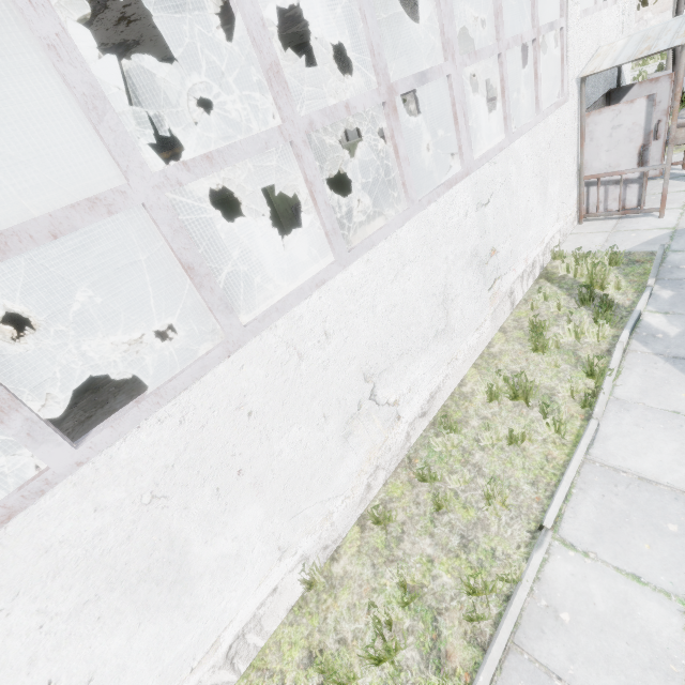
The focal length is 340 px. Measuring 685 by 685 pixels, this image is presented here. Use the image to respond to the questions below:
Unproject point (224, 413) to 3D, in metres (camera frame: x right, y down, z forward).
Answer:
(-0.93, 0.56, 2.71)

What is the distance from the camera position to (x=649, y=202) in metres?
7.88

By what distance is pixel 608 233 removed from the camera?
740cm

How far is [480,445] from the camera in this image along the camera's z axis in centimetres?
436

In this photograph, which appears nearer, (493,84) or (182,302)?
(182,302)

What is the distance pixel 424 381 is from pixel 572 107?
21.6 feet

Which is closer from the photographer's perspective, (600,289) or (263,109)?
(600,289)

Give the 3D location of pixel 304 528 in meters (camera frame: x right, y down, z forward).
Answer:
(-0.39, 1.92, 3.53)

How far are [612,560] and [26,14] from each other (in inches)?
214

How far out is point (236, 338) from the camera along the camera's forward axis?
2709 millimetres

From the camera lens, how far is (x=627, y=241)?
22.7 feet

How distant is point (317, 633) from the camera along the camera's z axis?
3332 mm

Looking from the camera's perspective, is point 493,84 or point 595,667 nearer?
point 595,667

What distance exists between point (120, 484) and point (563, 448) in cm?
437

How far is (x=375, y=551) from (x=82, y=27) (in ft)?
33.9

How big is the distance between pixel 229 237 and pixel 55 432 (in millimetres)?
8113

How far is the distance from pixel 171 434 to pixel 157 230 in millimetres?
1409

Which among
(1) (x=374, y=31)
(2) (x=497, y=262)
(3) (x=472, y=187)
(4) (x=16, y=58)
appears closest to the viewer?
(1) (x=374, y=31)

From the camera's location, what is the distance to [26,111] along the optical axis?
30.6 ft

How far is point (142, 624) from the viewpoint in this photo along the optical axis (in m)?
2.53

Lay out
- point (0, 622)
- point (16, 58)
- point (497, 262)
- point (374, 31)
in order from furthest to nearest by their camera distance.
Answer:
point (16, 58), point (497, 262), point (374, 31), point (0, 622)

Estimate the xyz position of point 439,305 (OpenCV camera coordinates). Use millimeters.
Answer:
(1306, -498, 4617)

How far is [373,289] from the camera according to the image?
366cm
